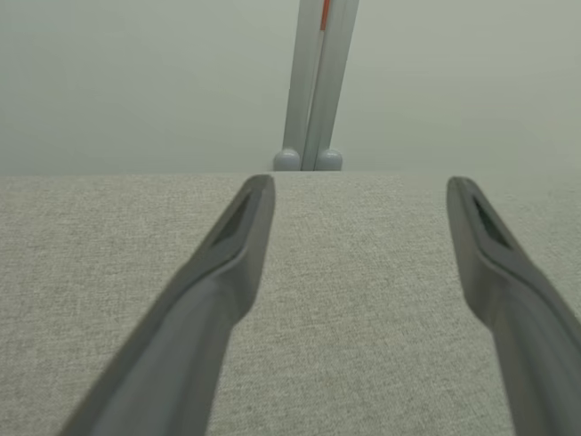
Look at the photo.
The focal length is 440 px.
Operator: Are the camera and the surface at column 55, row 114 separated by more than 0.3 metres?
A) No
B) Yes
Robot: B
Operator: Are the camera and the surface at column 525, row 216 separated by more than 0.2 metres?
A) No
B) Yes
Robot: B
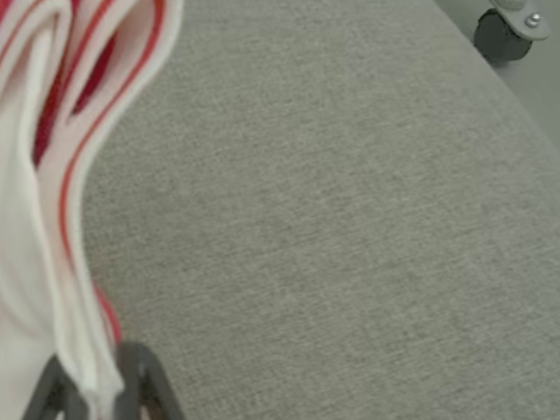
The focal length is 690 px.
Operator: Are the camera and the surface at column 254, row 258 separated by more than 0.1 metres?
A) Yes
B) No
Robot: A
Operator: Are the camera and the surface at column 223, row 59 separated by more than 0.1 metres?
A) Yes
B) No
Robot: A
